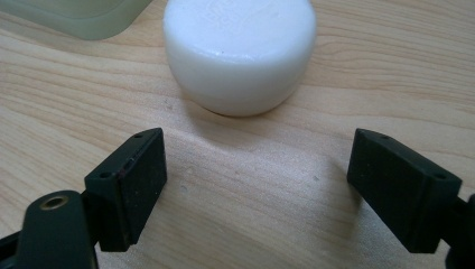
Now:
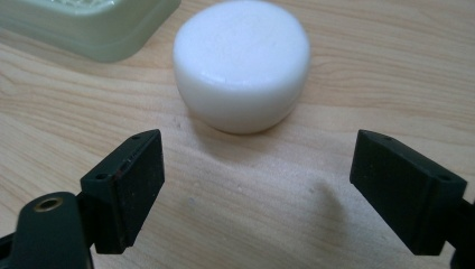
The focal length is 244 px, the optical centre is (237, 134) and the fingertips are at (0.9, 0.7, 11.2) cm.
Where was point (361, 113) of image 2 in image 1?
[368, 96]
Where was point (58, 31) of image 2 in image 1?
[36, 4]
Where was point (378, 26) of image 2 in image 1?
[385, 5]
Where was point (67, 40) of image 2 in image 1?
[46, 14]
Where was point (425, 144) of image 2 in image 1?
[436, 128]
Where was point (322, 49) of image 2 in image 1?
[326, 29]
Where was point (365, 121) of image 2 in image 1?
[373, 104]
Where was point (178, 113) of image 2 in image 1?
[170, 94]
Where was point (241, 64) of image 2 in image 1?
[239, 35]
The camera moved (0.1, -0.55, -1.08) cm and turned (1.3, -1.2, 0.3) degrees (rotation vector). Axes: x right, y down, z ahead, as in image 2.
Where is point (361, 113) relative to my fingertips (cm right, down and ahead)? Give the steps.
Same point in image 1: (368, 96)
Lens distortion: small
Corrected for the turn = (368, 96) rotated by (-1.3, 1.2, -0.3) degrees = (374, 101)
Parallax in x = 374 − 361 = 13 px
Pixels from centre = 374 − 237 = 137 px
Depth = (focal length × move right − pixels from centre × move ahead) / parallax = (244 × 0.1 − 137 × (-1.08)) / 13 = (24.4 − (-147.96)) / 13 = 172.36 / 13 = 13.3 cm
Right of the camera = (x − centre x) × depth / focal length = (361 − 237) × 13.3 / 244 = 6.8 cm
Down from the camera = (y − centre y) × depth / focal length = (113 − 134) × 13.3 / 244 = -1.1 cm
From the fingertips = (right, down, depth) − fingertips = (6.8, -1.1, 13.3) − (0.9, 0.7, 11.2) = (5.9, -1.8, 2.1) cm
Between the fingers? no
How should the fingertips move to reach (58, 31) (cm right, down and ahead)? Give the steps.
Same point in image 1: (36, 4)
Lens distortion: small
Corrected for the turn = (36, 4) rotated by (-1.3, 1.2, -0.3) degrees = (46, 14)
Parallax in y = 14 − 31 = -17 px
Pixels from centre = 14 − 134 = -120 px
Depth = (focal length × move down − pixels from centre × move ahead) / parallax = (244 × (-0.55) − (-120) × (-1.08)) / (-17) = (-134.2 − 129.6) / (-17) = -263.8 / (-17) = 15.5 cm
Right of the camera = (x − centre x) × depth / focal length = (58 − 237) × 15.5 / 244 = -11.4 cm
Down from the camera = (y − centre y) × depth / focal length = (31 − 134) × 15.5 / 244 = -6.5 cm
From the fingertips = (right, down, depth) − fingertips = (-11.4, -6.5, 15.5) − (0.9, 0.7, 11.2) = (-12.3, -7.2, 4.3) cm
Between the fingers? no
